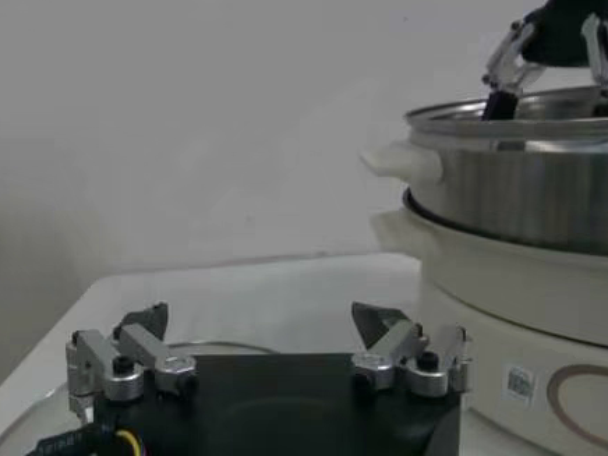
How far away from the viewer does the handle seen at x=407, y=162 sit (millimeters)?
Somewhere near 328 millimeters.

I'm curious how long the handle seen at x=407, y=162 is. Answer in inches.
My estimate is 2.1 inches.

